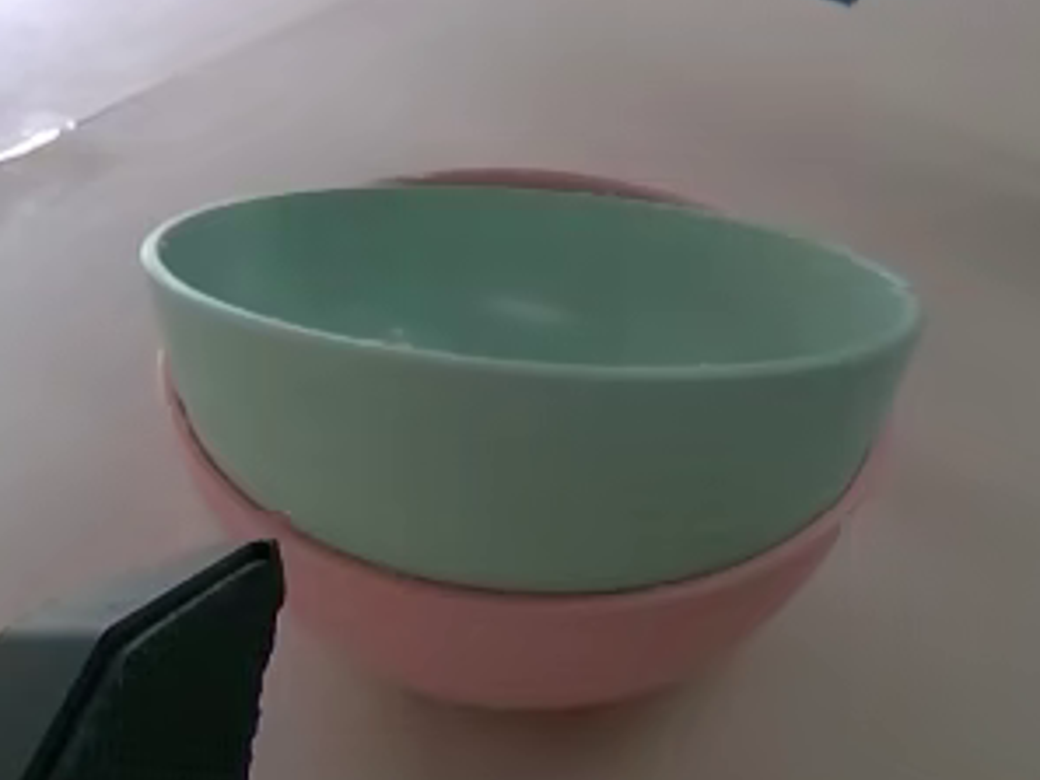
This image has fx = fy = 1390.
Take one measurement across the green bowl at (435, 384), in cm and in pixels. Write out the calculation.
Physical size ≈ 11.0 cm
Opposite edges: (173, 370), (886, 410)
Size in the image = √((886 - 173)² + (410 - 370)²) = 714 px
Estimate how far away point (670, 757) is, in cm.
23.0
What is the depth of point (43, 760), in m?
0.068
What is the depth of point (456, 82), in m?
0.438
